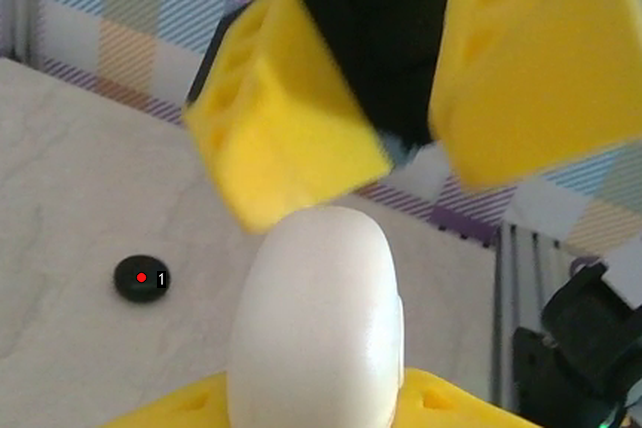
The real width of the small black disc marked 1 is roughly 47mm.
